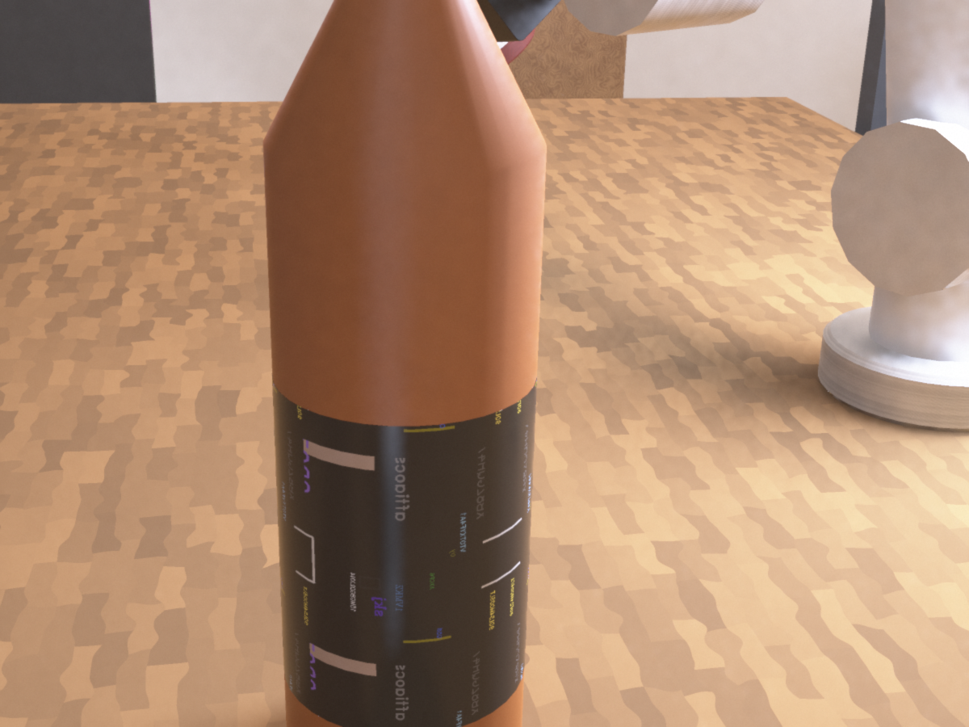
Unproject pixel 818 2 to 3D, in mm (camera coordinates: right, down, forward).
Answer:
(863, -934, 3399)

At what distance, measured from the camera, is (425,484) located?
0.407m

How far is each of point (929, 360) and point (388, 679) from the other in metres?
0.471

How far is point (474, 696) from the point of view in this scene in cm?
44.6

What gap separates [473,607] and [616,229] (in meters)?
0.752

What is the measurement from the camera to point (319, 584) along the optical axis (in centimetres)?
43.0

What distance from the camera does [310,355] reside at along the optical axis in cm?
40.0

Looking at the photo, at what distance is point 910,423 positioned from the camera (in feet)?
2.541

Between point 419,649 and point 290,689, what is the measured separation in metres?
0.062

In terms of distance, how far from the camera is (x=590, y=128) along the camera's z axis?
152.5 centimetres

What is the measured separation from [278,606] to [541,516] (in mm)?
149

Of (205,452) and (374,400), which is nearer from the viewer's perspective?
(374,400)

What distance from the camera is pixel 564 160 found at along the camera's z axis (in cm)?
137.8

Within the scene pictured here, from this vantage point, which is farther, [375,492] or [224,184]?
[224,184]

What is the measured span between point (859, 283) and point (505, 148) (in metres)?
0.702

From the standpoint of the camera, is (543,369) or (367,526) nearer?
(367,526)

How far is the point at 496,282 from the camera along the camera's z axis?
1.289 feet

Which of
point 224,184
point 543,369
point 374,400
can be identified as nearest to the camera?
point 374,400

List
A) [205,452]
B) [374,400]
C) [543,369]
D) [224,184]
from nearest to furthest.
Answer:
[374,400], [205,452], [543,369], [224,184]

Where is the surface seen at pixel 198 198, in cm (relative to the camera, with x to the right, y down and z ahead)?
(-26.3, -15.2, 120.7)

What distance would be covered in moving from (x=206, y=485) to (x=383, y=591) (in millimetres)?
292

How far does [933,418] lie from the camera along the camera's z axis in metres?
0.769

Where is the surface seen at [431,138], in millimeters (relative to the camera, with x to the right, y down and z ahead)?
(-15, -64, 372)
